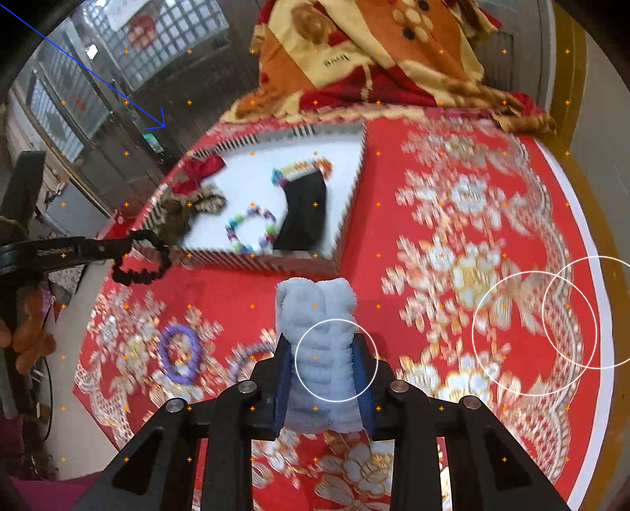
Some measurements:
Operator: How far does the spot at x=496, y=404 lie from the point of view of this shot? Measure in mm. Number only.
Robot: 133
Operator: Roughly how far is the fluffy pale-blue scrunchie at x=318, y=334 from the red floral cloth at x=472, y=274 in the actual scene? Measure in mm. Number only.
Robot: 164
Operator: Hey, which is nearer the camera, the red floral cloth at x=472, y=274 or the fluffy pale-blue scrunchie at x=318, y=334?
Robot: fluffy pale-blue scrunchie
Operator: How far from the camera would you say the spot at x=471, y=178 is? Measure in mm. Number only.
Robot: 240
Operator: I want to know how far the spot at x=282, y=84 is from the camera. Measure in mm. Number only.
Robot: 426
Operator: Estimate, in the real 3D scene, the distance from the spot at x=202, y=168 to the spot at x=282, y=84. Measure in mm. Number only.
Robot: 288
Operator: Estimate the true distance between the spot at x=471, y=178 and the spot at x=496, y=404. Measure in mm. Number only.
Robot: 254
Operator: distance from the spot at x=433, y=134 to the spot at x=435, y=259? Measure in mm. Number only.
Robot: 240
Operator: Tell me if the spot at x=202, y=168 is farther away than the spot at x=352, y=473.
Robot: Yes
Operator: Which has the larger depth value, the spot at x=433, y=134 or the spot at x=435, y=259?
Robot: spot at x=433, y=134
